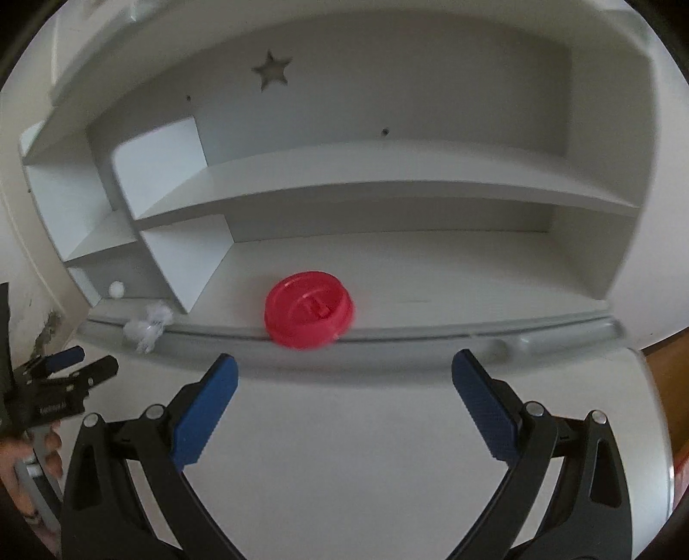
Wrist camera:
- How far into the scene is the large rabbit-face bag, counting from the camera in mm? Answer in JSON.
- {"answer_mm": null}
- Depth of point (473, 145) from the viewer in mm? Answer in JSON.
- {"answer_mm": 236}
